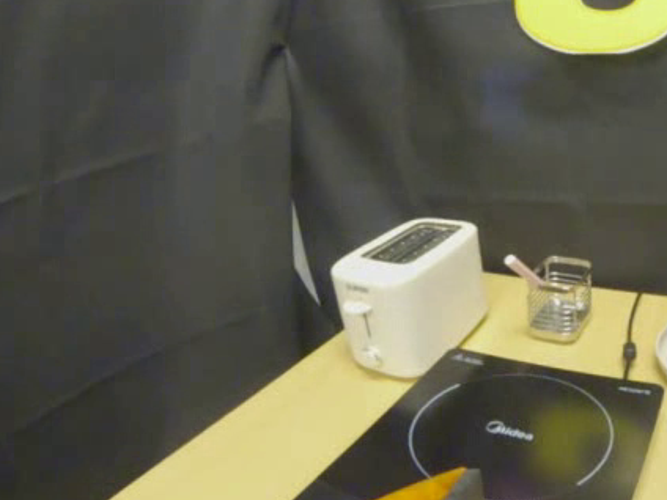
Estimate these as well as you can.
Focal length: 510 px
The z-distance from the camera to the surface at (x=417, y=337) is 65.3 centimetres.
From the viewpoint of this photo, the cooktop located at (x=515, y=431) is 46.5 centimetres away.
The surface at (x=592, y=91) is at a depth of 70.6 centimetres.
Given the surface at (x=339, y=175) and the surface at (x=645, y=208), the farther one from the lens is the surface at (x=339, y=175).
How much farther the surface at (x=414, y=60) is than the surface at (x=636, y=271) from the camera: 15.7 centimetres.
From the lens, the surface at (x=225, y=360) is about 112.5 centimetres away.
